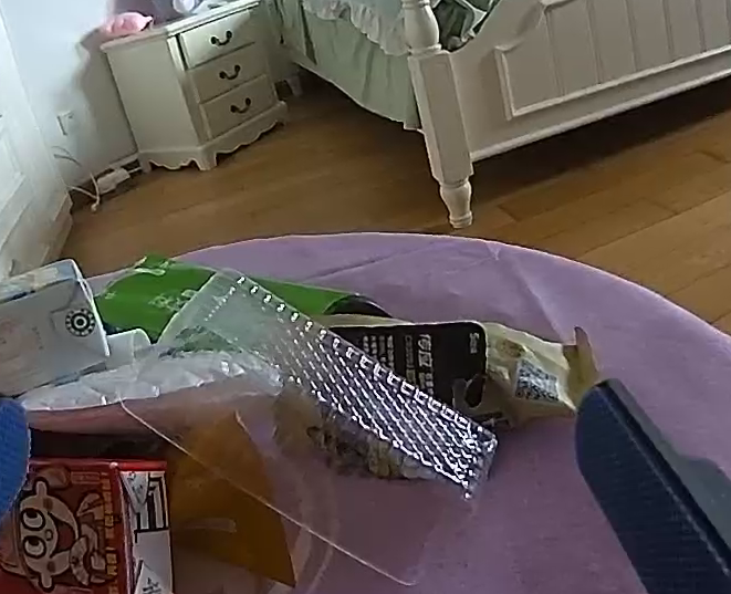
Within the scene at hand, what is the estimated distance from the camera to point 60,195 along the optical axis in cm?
265.2

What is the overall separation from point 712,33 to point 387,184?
1080mm

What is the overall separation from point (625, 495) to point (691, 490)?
0.016 m

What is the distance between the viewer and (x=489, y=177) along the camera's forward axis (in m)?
1.731

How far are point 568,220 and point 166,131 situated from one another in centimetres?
194.9

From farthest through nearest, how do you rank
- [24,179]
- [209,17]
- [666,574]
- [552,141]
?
[209,17], [24,179], [552,141], [666,574]

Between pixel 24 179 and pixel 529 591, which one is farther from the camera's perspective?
pixel 24 179

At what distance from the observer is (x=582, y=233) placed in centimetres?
134.1

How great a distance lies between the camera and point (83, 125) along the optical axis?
9.087 feet

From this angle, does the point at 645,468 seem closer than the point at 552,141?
Yes

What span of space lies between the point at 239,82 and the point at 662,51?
1.868 metres

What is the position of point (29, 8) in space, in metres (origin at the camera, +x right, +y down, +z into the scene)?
(-1.427, -1.206, 2.454)

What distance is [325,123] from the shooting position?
273.4 cm

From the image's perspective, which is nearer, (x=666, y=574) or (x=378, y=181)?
(x=666, y=574)

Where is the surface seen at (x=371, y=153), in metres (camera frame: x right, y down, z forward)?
(0.020, -0.466, 2.185)

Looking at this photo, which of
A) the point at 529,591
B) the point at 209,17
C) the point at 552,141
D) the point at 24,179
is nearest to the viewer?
the point at 529,591

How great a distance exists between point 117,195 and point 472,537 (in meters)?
2.543

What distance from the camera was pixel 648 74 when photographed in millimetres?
1719

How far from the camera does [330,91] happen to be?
129.96 inches

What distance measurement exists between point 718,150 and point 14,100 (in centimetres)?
243.2

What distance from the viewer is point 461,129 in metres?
1.597

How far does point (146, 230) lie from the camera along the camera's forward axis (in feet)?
6.769

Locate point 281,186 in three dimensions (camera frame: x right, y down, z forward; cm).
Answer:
(-26.4, -34.6, 211.2)
